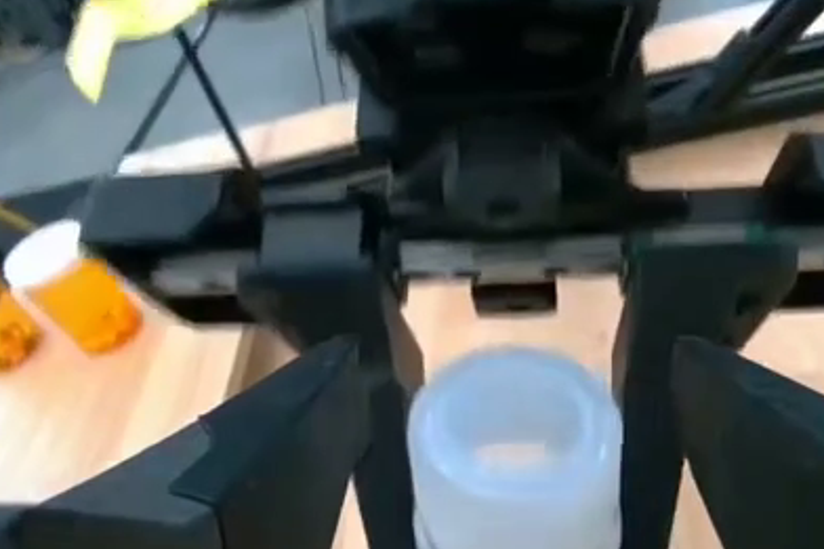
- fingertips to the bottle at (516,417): 0.009 meters
